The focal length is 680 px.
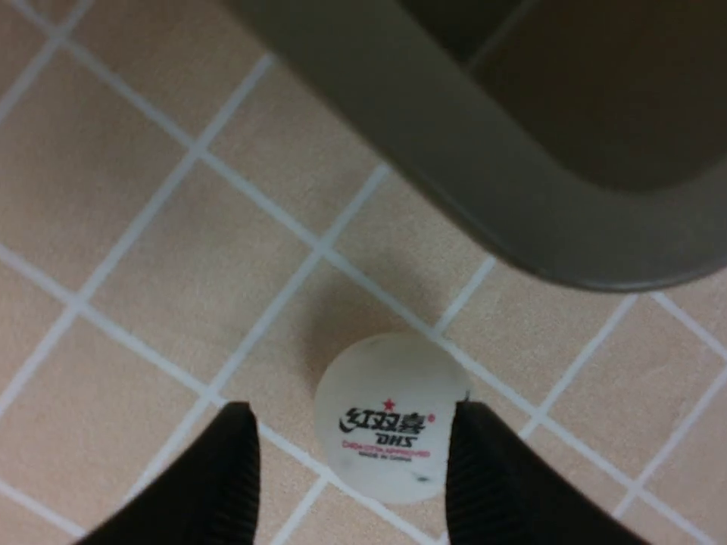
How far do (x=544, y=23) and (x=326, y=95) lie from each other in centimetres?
9.8

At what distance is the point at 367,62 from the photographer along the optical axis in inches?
3.29

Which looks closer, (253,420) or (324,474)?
(253,420)

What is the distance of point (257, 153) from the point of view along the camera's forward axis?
0.556ft

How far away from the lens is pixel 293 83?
16.9 centimetres

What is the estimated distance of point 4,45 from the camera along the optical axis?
15.5 centimetres

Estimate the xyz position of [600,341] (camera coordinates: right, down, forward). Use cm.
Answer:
(6.7, 1.9, 19.5)

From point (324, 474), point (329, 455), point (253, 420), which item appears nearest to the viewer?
point (253, 420)

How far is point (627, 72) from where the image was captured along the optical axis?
0.123 m

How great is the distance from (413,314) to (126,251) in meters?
0.075

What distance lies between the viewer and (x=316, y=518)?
0.186 m

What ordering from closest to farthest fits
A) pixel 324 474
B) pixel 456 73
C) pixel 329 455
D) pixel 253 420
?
pixel 456 73 → pixel 253 420 → pixel 329 455 → pixel 324 474

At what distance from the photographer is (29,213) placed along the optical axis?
0.528 ft

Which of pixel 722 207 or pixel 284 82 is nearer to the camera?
pixel 722 207

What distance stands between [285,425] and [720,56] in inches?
5.04

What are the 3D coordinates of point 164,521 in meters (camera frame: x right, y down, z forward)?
(-0.023, 0.029, 0.077)

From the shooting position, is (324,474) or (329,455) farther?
(324,474)

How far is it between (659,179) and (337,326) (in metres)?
0.100

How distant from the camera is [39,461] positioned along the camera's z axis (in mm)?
170

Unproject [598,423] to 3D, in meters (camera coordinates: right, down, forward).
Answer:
(0.067, 0.043, 0.198)

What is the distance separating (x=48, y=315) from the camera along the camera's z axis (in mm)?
165

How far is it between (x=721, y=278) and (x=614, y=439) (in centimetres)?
5.5

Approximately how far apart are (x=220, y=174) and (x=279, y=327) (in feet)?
0.137
